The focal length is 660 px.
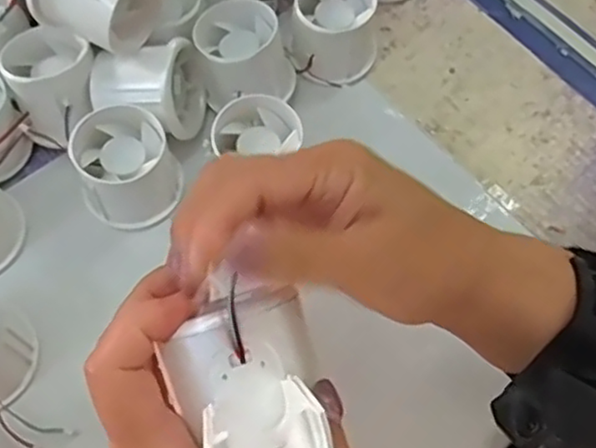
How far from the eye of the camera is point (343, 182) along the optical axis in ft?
0.78

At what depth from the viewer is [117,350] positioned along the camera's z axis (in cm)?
22.5

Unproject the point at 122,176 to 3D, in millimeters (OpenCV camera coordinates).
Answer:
(-96, -26, 362)

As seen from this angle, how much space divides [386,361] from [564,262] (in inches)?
4.83

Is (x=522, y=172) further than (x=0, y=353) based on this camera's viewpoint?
Yes

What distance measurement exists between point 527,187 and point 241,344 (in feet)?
0.81

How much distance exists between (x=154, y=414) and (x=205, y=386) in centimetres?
2.0

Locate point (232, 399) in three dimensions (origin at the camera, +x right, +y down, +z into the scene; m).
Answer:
(-0.023, 0.061, 0.234)

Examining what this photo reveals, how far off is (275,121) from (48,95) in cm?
12.8

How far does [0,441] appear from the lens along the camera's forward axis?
33.0cm

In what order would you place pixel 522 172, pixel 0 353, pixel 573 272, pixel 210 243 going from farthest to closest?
pixel 522 172, pixel 0 353, pixel 573 272, pixel 210 243

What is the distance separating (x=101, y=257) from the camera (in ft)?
1.26

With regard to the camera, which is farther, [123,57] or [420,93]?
[420,93]

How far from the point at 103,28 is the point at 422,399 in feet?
0.86

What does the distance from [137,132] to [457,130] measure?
20.0cm

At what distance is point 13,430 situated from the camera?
33.4cm

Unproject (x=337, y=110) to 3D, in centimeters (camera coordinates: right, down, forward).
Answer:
(2.6, -7.4, 43.3)

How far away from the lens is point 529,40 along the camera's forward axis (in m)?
0.46

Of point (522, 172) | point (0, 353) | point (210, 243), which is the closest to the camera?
point (210, 243)

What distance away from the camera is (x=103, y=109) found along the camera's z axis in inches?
14.64

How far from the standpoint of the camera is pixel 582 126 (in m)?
0.43

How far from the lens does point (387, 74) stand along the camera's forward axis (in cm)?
44.1
